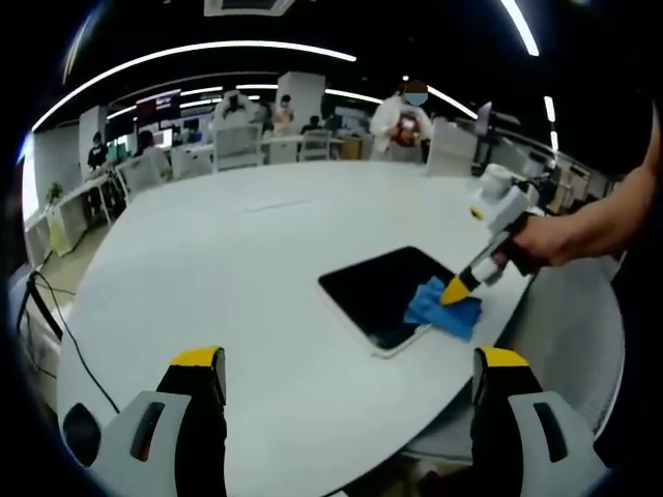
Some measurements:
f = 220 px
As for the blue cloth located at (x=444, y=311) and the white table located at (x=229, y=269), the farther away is the white table.
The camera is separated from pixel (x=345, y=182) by 33.5 inches.
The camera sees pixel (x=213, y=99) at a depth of 148.3 inches.
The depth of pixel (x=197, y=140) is 158.1 inches.
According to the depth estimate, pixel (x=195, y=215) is 20.2 inches from the camera.
